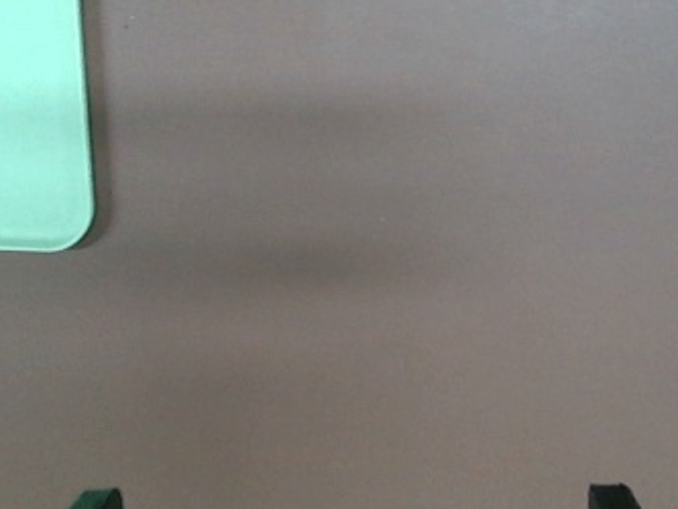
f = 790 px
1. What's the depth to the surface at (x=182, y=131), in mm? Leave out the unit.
546
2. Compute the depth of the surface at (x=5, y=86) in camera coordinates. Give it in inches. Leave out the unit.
21.7
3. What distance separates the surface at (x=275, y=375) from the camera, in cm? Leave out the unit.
59.0
